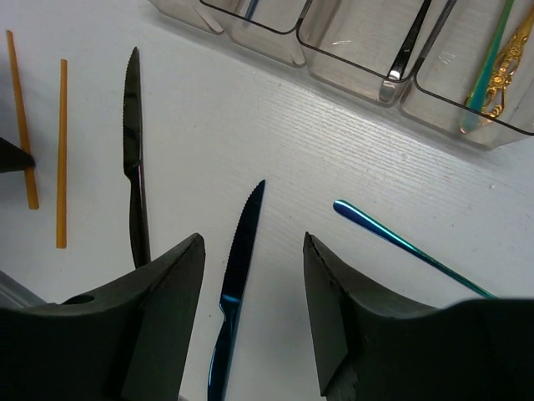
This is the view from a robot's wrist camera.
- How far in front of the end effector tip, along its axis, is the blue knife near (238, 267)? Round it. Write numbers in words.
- six centimetres
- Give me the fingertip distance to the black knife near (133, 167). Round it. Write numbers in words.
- twenty centimetres
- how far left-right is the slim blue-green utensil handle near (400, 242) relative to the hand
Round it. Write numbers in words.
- eleven centimetres right
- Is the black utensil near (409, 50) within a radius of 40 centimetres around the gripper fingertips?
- yes
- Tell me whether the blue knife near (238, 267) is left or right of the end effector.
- left
